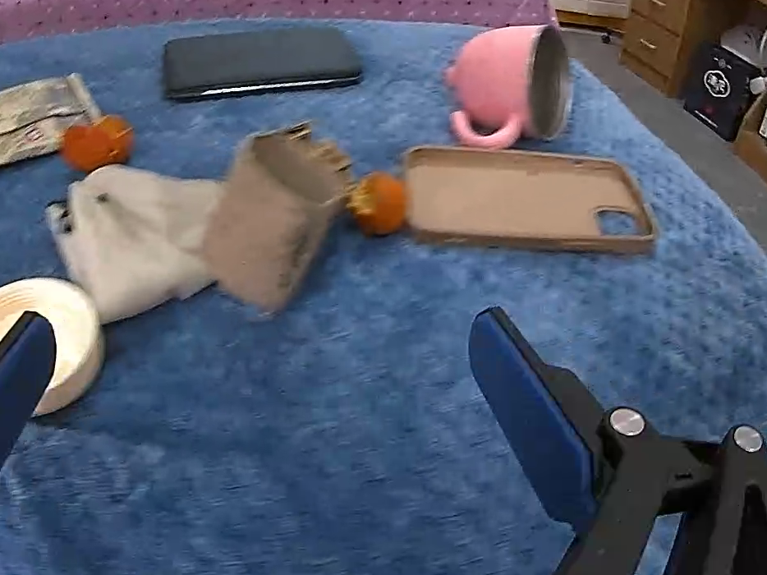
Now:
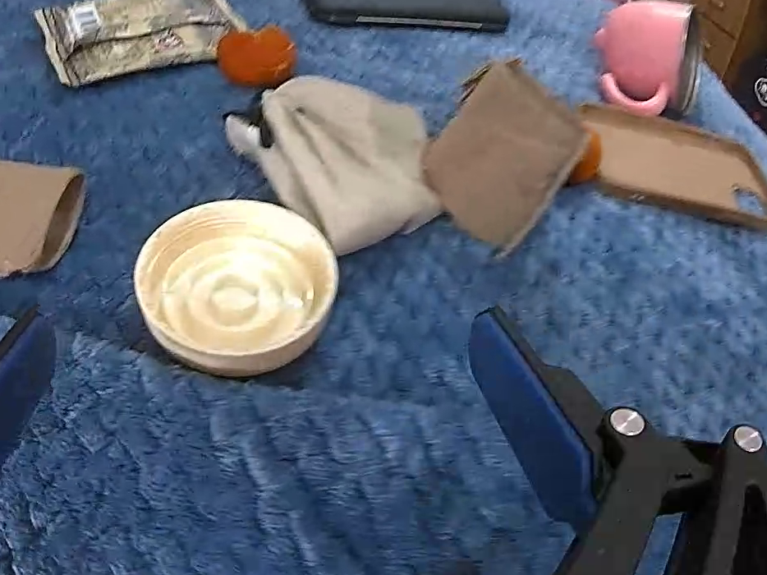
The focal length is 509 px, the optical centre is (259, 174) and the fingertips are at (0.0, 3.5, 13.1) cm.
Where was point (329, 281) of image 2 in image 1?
[89, 344]
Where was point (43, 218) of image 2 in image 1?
out of view
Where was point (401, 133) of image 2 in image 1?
[195, 208]
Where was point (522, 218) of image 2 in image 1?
[276, 282]
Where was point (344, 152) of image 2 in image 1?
[124, 233]
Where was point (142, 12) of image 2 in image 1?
[13, 109]
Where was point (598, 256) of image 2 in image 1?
[387, 308]
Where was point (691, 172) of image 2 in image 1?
[540, 201]
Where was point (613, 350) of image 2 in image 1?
[379, 403]
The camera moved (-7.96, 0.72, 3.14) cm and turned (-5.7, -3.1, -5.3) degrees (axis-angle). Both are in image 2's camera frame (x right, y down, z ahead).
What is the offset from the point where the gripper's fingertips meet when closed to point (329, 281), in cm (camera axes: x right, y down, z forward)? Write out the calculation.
In image 1: (89, 344)
Lens distortion: too large to triangulate
Depth by eye ≈ 14.9 cm
Right of the camera = (x − centre x) × depth ÷ focal length = (329 − 259) × 14.9 ÷ 509 = 2.0 cm
Down from the camera = (y − centre y) × depth ÷ focal length = (281 − 174) × 14.9 ÷ 509 = 3.1 cm
Offset = (right, down, depth) − fingertips = (2.0, 3.1, 14.9) − (0.0, 3.5, 13.1) = (2.0, -0.4, 1.8) cm
Between the fingers? no
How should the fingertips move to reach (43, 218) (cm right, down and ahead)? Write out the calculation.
In image 1: out of view, so can't triangulate
Depth by eye ≈ 15.5 cm
Right of the camera ≈ -7.0 cm
Down from the camera ≈ 1.4 cm
Offset = (right, down, depth) − fingertips = (-7.0, 1.4, 15.5) − (0.0, 3.5, 13.1) = (-7.0, -2.1, 2.4) cm
Between the fingers? no
